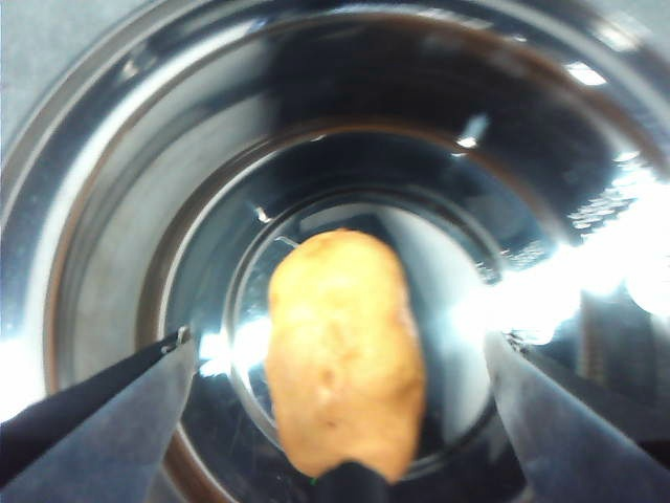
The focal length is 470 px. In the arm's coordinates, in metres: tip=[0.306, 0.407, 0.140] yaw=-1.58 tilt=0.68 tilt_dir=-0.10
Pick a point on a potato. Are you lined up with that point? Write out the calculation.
Potato: at (344, 402)
Going straight down, the gripper lands at: (342, 341)
Error right in the picture ≈ -0.002 m
Error up in the picture ≈ -0.016 m
Picture right, in the arm's axes = (cos(yaw), sin(yaw)) = (cos(-1.58), sin(-1.58)) = (-0.009, -1.000)
Picture up, in the arm's axes = (-sin(yaw), cos(yaw)) = (1.000, -0.009)
Move = error right × picture right + error up × picture up = -0.002 × (-0.009, -1.000) + (-0.016) × (1.000, -0.009) = (-0.016, 0.002) m
Target = tip + move = (0.306, 0.407) + (-0.016, 0.002) = (0.290, 0.409) m
Distance to move = √((-0.016)² + 0.002²) = 0.016 m
Lined up (within 0.02 m)? 0.016 < 0.02, so yes
